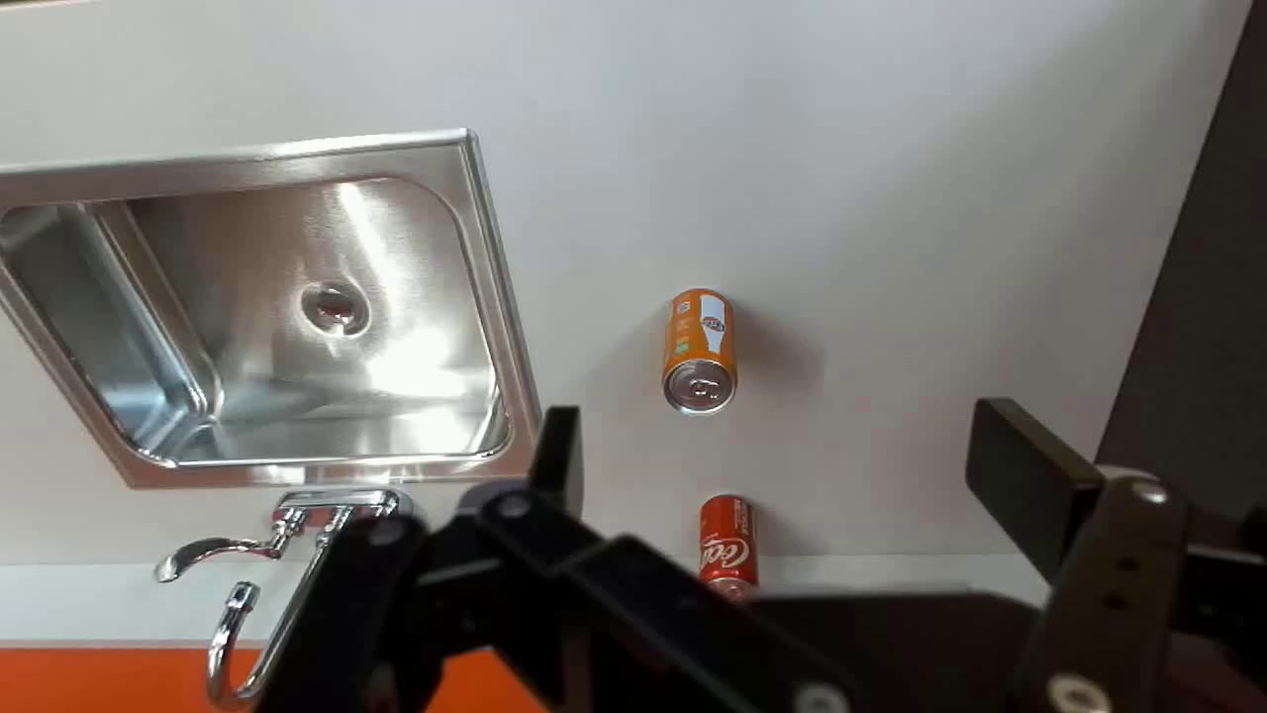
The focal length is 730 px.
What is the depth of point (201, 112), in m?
0.550
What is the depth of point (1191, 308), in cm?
52.3
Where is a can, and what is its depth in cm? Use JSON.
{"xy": [701, 374], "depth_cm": 53.3}
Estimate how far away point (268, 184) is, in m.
0.571
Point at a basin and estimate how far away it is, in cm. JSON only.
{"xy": [257, 293], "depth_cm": 70.1}
